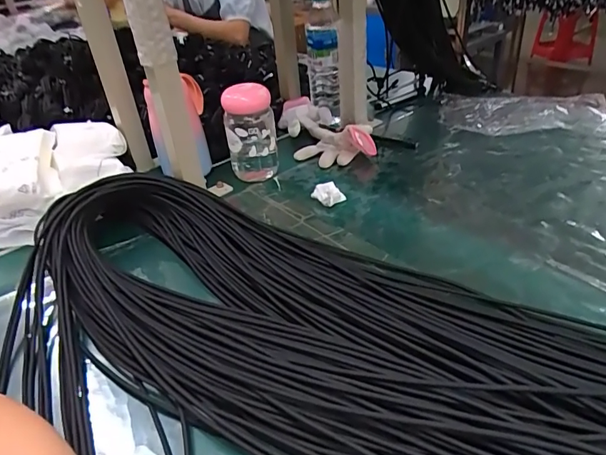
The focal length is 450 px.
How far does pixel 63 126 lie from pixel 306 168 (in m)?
0.414

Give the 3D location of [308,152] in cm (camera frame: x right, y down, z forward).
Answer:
(0.9, -12.2, 73.0)

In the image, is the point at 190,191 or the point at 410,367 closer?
the point at 410,367

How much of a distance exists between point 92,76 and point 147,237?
0.497 m

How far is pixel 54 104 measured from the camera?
80.6 cm

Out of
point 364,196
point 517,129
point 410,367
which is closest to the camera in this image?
point 410,367

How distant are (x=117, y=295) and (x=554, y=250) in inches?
18.35

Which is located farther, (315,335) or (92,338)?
(92,338)

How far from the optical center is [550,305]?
16.79 inches

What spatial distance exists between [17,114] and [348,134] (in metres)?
0.591

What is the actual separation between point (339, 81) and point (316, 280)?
1.568 feet

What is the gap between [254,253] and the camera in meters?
0.486

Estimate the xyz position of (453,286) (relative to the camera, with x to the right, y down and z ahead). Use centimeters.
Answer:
(15.1, 5.9, 45.0)

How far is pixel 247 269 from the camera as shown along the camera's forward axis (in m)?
0.466

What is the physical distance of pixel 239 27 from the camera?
1482 mm

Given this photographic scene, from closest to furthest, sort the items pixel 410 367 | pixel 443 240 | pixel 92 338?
pixel 410 367 < pixel 92 338 < pixel 443 240

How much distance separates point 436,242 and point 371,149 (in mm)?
238

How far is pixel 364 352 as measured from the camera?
358 millimetres

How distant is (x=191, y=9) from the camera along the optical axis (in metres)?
1.297

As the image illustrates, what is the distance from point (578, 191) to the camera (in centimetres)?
60.1

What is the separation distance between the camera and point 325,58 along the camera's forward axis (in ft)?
2.575

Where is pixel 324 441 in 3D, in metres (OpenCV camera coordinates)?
(0.015, 0.149, 0.313)

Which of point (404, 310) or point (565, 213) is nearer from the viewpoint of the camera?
point (404, 310)
